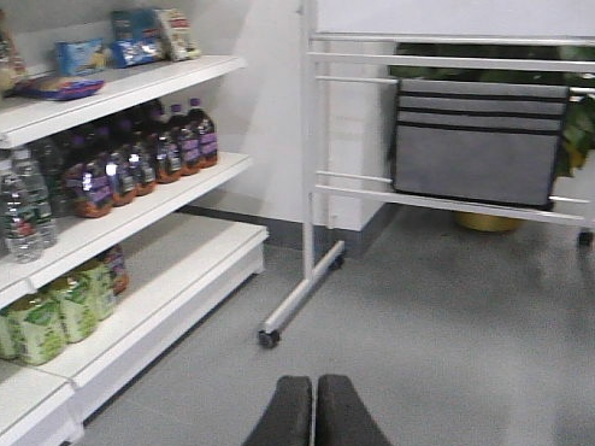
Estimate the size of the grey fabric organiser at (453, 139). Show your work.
Real size ≈ 39.0 cm
Opposite edges: (396, 135), (557, 147)
Apparent size = sqrt((557 - 396)^2 + (147 - 135)^2) = 161 px
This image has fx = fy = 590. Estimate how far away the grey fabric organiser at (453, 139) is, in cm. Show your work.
Distance from the camera = focal length * real size / apparent size = 590 * 39.0 / 161 = 142.9 cm
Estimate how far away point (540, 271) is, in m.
2.098
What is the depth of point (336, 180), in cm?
205.7
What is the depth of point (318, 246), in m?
2.198
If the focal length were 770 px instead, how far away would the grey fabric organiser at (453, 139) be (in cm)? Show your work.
Distance from the camera = focal length * real size / apparent size = 770 * 39.0 / 161 = 186.5 cm
